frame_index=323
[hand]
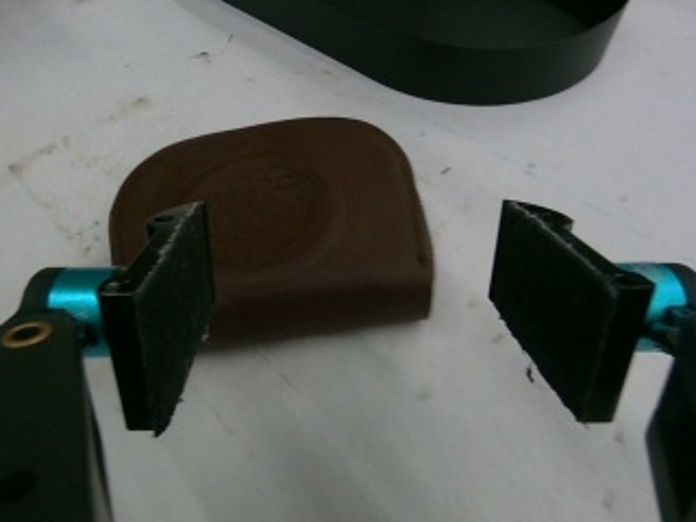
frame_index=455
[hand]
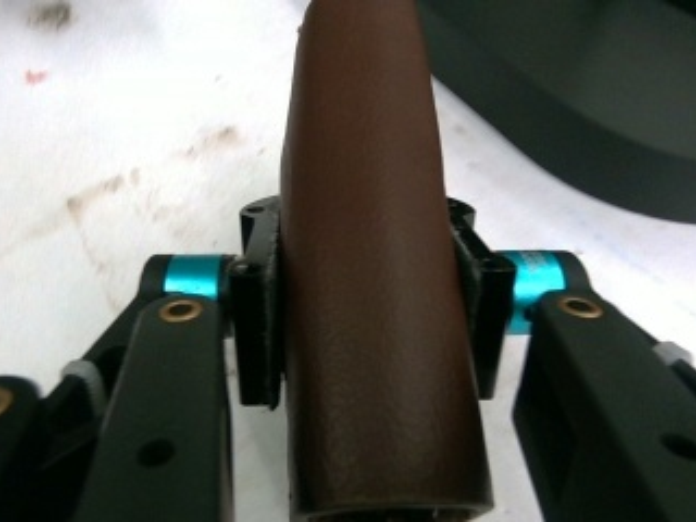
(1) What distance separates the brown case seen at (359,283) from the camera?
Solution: ~8.2 cm
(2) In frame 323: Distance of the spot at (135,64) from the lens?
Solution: ~26.4 cm
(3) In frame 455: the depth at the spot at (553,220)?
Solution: ~17.9 cm
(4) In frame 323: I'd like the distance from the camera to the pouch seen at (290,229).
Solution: ~15.3 cm
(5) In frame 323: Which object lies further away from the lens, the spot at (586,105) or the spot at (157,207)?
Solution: The spot at (586,105)
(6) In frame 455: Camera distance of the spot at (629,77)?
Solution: ~22.1 cm
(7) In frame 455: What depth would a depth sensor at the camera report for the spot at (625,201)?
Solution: ~17.9 cm
